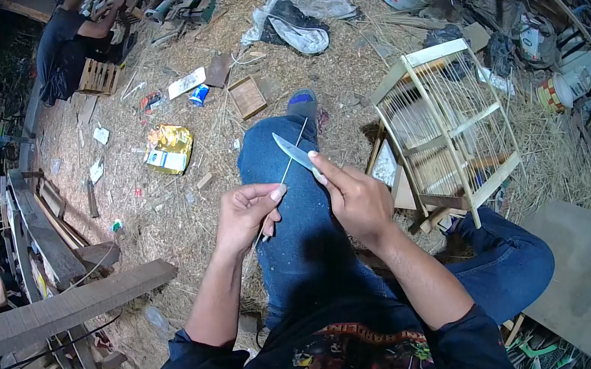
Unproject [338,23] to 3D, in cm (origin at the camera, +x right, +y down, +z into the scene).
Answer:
(17.8, -66.1, 77.3)

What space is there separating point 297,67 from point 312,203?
2.258ft

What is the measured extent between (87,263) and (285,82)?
3.997 ft

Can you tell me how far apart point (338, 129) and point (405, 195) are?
0.372m

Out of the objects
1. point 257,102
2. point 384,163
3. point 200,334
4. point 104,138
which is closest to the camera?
point 200,334

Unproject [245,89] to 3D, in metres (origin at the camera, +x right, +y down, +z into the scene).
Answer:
(-0.204, -0.392, 0.880)

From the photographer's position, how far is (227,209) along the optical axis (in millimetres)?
321

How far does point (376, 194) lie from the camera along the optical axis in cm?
30.7

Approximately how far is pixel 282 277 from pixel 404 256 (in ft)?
0.730

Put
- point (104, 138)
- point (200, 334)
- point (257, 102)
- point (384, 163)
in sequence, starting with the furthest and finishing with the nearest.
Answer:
point (104, 138), point (257, 102), point (384, 163), point (200, 334)

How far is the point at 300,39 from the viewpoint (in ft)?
2.616

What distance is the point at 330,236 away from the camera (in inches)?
15.85

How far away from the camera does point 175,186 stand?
95.4 centimetres

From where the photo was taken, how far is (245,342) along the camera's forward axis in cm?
88.5

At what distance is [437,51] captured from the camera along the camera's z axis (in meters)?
0.334

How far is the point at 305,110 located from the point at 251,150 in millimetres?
516

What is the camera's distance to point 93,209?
1043mm

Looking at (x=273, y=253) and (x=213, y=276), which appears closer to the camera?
(x=213, y=276)

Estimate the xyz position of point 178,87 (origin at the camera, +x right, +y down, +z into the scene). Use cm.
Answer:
(-56.1, -47.4, 95.2)

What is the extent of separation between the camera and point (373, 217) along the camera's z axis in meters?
0.304

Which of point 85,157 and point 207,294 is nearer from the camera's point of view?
point 207,294

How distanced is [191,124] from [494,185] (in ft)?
3.573
